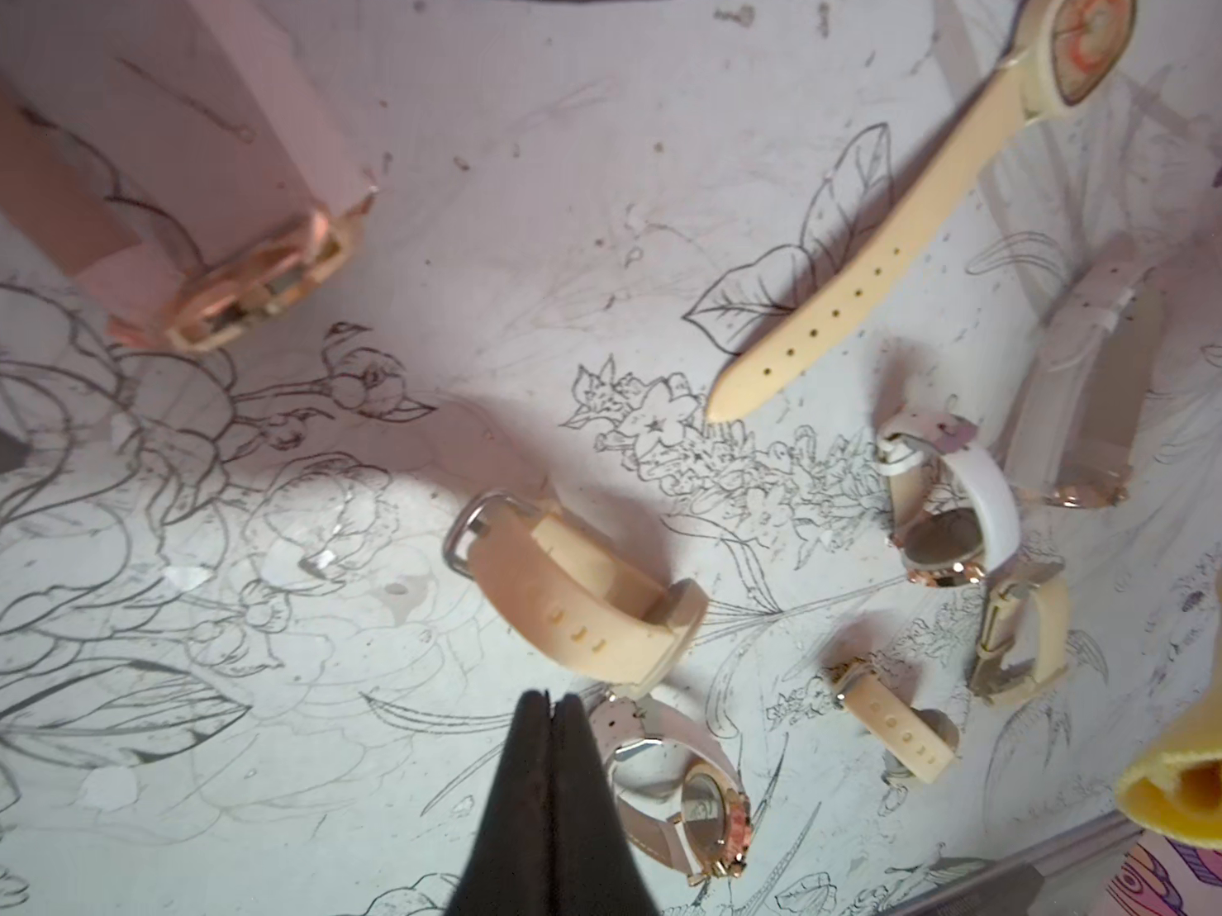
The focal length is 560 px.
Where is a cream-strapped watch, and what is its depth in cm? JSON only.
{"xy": [1077, 16], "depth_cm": 13.5}
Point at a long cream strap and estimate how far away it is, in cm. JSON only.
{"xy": [835, 311], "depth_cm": 13.8}
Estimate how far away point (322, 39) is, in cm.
8.9
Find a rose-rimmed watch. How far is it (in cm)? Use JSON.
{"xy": [1028, 583], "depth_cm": 21.4}
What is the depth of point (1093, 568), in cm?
27.4
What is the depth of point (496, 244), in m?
0.110
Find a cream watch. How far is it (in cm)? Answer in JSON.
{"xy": [956, 546], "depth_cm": 17.1}
